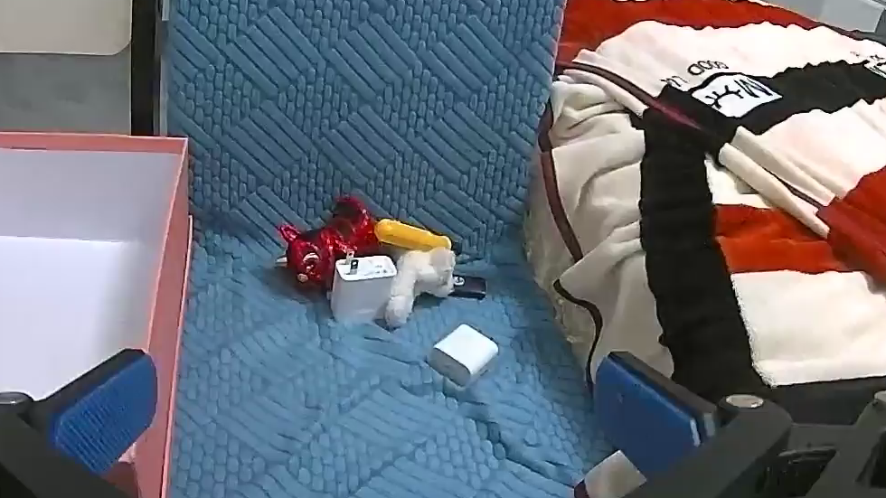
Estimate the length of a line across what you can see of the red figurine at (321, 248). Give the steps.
Physical size ≈ 8.6 cm
Endpoints: (287, 264), (373, 224)
Size in pixels = √((373 - 287)² + (264 - 224)²) = 95 px
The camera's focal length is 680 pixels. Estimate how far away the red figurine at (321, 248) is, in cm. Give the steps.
Depth = focal length · physical size / size in pixels = 680 · 8.6 / 95 = 61.6 cm
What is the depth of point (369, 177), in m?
0.660
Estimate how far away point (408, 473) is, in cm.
46.4
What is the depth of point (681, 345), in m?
0.445
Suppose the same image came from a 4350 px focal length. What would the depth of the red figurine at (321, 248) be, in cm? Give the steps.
Depth = focal length · physical size / size in pixels = 4350 · 8.6 / 95 = 393.8 cm
